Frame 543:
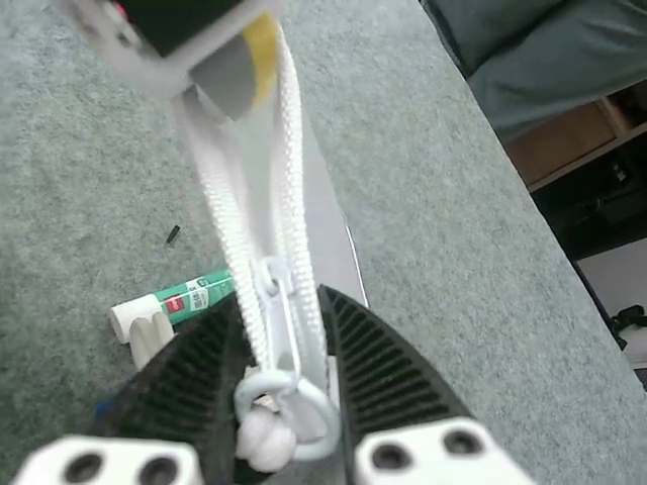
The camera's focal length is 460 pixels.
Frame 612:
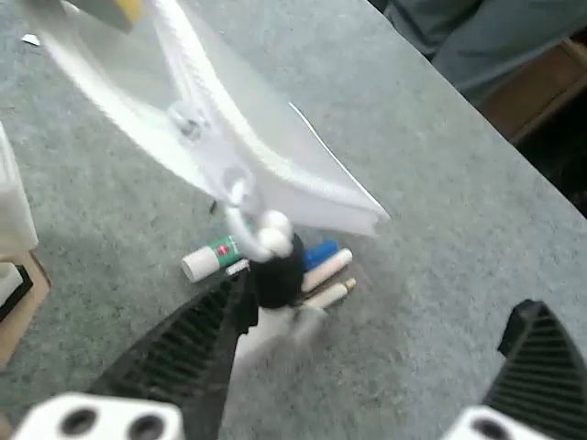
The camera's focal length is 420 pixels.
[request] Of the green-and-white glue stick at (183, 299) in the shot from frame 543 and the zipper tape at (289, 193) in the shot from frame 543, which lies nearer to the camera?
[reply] the zipper tape
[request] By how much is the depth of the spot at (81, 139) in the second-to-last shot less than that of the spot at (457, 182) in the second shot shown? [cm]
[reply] 16.6 cm
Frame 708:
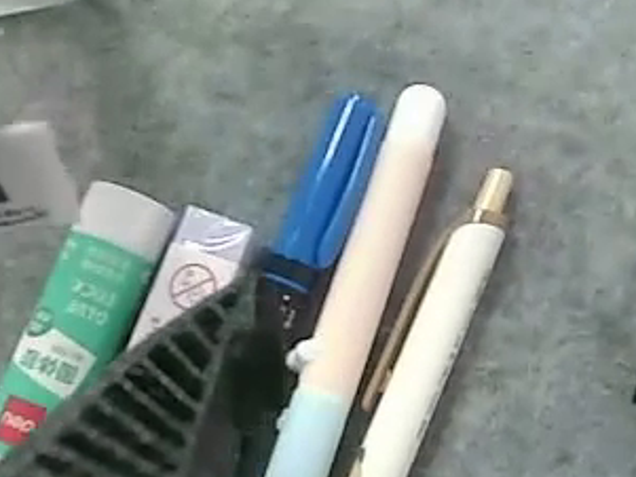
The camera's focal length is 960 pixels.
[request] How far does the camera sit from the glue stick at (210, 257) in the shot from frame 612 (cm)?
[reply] 30.3 cm
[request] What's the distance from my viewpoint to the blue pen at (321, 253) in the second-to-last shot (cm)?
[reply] 34.2 cm
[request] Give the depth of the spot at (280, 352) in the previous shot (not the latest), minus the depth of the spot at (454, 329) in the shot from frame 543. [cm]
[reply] -5.2 cm
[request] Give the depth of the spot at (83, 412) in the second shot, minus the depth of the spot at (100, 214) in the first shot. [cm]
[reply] -18.4 cm
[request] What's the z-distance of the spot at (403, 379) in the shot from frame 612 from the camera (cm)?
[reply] 31.3 cm
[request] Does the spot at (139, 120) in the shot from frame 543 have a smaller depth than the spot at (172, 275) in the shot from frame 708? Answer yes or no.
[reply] no
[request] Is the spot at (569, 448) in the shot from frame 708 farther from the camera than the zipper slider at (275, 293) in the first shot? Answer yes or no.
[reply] yes
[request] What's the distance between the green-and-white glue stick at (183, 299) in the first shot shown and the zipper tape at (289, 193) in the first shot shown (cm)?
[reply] 15.3 cm
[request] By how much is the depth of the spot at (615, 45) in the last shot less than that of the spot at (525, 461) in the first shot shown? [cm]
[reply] 12.5 cm
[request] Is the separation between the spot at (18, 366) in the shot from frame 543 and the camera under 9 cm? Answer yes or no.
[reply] no
